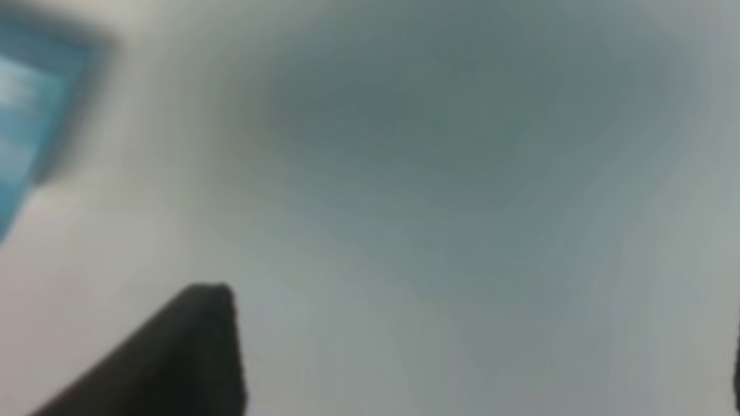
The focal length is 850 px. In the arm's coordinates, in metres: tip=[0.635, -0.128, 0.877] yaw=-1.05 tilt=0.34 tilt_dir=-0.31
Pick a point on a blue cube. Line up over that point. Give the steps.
Blue cube: at (29, 114)
Where the gripper would land: (348, 141)
Offset right in the picture ≈ -0.075 m
Offset up in the picture ≈ 0.016 m
Picture right, in the arm's axes = (cos(yaw), sin(yaw)) = (cos(-1.05), sin(-1.05)) = (0.498, -0.867)
Picture up, in the arm's axes = (-sin(yaw), cos(yaw)) = (0.867, 0.498)
Move = offset right × picture right + offset up × picture up = -0.075 × (0.498, -0.867) + 0.016 × (0.867, 0.498) = (-0.023, 0.073) m
Target = tip + move = (0.635, -0.128) + (-0.023, 0.073) = (0.612, -0.055) m
Distance to move = √((-0.023)² + 0.073²) = 0.077 m
Lined up before the move (within 0.02 m)? 0.077 ≥ 0.02, so no
